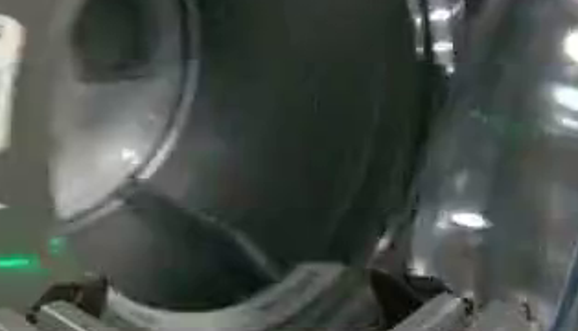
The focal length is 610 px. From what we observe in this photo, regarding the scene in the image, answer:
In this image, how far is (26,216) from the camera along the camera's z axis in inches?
15.13

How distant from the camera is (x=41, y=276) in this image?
15.59 inches

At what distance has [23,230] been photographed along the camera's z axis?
38.4cm

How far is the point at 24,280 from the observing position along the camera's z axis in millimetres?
389

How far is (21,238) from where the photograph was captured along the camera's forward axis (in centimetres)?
38.4
